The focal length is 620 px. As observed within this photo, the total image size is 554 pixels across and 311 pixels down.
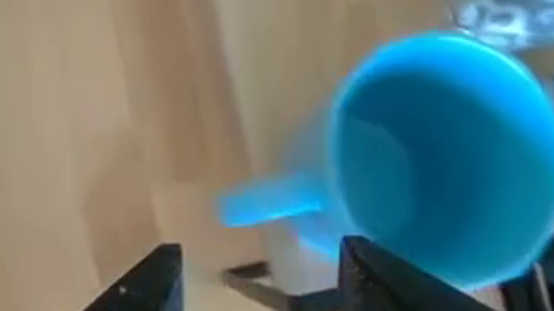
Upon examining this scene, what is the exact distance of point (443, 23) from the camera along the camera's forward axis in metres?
0.33

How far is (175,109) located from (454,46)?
0.834 ft

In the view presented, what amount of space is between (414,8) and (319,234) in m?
0.15

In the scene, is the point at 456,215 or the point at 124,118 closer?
the point at 456,215

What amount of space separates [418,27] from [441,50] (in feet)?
0.36

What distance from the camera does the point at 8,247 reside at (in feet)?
1.30

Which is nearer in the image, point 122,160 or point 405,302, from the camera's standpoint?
point 405,302

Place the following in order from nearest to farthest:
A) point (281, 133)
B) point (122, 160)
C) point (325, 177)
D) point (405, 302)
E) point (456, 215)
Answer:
point (405, 302) < point (325, 177) < point (456, 215) < point (281, 133) < point (122, 160)

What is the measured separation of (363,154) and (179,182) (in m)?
0.17

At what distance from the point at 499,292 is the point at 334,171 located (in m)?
0.33

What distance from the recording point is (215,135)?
44.4cm

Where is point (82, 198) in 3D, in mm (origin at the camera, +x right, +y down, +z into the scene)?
(-135, 30, 415)

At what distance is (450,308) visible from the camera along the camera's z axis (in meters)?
0.08

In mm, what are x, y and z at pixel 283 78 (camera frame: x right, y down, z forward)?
(2, -37, 306)

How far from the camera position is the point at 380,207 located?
30.2cm

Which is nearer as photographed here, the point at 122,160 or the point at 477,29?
the point at 477,29

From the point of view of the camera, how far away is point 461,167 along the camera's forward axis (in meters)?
0.26

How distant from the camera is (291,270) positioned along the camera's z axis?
0.967 ft

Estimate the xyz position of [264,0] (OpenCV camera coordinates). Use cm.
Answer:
(-0.7, -7.6, 30.9)

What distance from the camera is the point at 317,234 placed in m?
0.23

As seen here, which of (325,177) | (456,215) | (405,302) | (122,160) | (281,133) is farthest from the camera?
(122,160)

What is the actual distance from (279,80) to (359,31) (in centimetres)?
4.9

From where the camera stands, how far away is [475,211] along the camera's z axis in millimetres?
249
